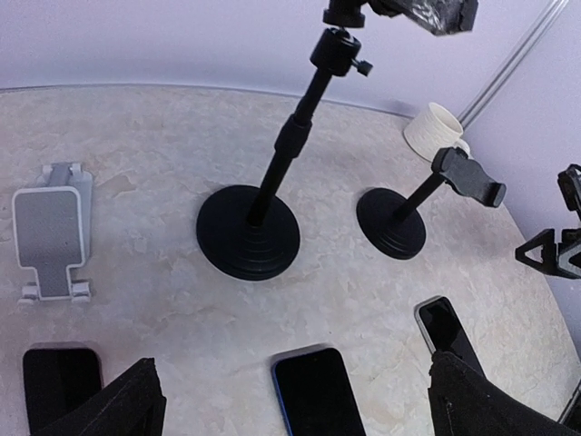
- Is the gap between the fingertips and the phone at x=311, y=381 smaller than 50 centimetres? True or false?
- true
